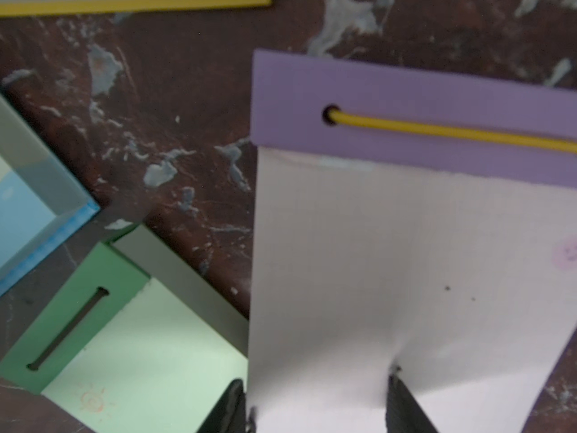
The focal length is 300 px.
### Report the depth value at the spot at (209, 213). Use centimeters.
I'd say 10.9 centimeters.

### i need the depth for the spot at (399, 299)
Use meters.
Depth: 0.087 meters.

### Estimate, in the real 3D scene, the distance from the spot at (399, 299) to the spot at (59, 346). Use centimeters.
I'd say 12.7 centimeters.

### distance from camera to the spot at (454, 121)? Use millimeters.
Estimated at 65 millimeters.

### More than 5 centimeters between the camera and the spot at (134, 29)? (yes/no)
yes

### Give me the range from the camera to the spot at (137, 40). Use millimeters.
I'd say 91 millimeters.

